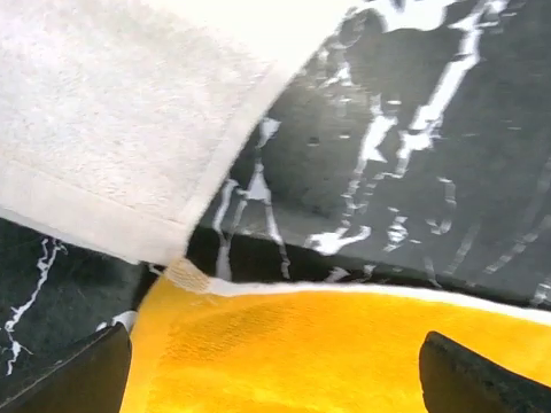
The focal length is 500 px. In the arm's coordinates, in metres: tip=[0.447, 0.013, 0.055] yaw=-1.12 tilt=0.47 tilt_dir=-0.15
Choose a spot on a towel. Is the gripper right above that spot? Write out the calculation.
Towel: pixel (62, 108)
Going straight down, the gripper lands at: (247, 284)
Error right in the image ≈ -0.050 m
Error up in the image ≈ 0.064 m
Image right, in the arm's axes = (cos(yaw), sin(yaw)) = (cos(-1.12), sin(-1.12)) = (0.436, -0.900)
Image up, in the arm's axes = (-sin(yaw), cos(yaw)) = (0.900, 0.436)
Move = error right × image right + error up × image up = -0.050 × (0.436, -0.900) + 0.064 × (0.900, 0.436) = (0.036, 0.073) m
Goal = tip + move = (0.447, 0.013) + (0.036, 0.073) = (0.483, 0.086) m
Length of the move = √(0.036² + 0.073²) = 0.081 m
Lined up (within 0.02 m)? 0.081 ≥ 0.02, so no
